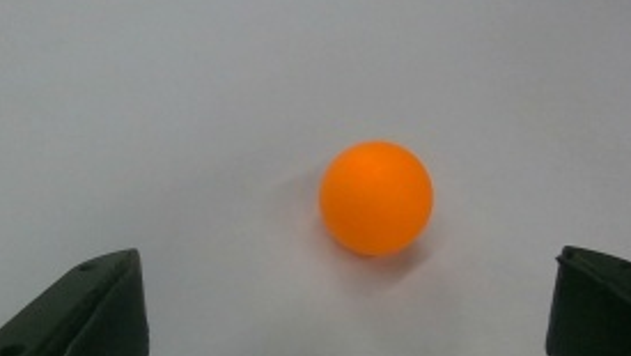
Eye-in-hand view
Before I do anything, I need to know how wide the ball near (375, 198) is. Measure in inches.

1.5 in

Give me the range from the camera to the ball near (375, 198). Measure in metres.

0.161 m

